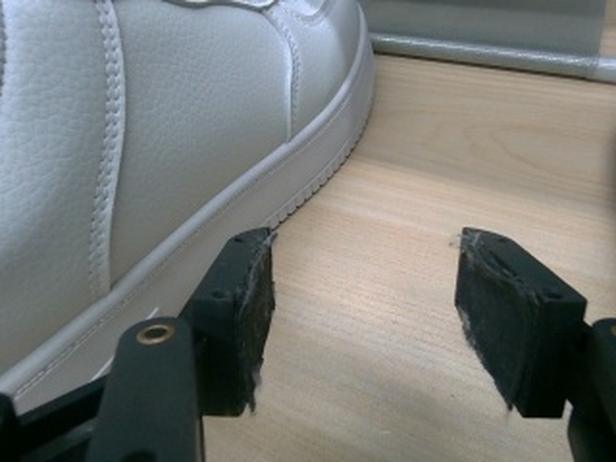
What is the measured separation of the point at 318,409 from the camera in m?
0.12

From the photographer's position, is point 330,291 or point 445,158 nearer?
point 330,291

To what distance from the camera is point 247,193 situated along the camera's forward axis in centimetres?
14.6

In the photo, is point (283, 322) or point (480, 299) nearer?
point (480, 299)

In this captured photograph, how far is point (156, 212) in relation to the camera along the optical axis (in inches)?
4.53

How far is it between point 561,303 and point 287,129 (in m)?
0.11

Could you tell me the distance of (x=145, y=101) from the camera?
0.347 feet

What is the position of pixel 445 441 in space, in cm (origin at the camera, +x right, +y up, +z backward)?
(3.7, -5.7, -11.1)

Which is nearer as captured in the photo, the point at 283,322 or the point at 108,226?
the point at 108,226

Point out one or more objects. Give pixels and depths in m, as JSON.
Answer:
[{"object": "white shoe", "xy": [114, 145], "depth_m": 0.099}]

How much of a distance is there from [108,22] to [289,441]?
116 millimetres

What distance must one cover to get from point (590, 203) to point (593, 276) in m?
0.04

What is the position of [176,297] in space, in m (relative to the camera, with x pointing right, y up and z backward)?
(-0.041, -0.021, -0.132)

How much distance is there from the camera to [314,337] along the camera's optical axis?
13.7cm

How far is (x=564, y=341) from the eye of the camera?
0.219 ft

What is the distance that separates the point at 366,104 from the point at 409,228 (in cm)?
7.5

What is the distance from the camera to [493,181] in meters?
0.17

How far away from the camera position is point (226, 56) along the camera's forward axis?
0.13 m
